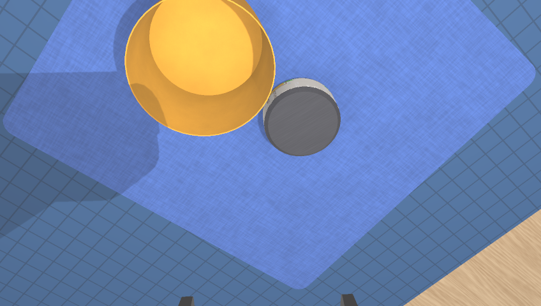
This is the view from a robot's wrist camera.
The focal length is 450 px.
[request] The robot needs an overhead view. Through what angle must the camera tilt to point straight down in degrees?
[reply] 30 degrees
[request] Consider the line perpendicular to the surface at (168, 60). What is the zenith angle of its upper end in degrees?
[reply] 0 degrees
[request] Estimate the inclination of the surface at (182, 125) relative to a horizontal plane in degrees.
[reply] 87 degrees
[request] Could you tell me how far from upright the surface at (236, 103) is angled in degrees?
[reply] 4 degrees
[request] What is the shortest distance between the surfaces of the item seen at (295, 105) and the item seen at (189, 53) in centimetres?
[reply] 3 centimeters
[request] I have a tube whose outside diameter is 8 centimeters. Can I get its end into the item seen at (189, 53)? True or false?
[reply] True
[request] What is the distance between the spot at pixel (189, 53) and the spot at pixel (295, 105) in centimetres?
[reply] 13 centimeters
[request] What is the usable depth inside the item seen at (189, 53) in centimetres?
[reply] 9 centimeters
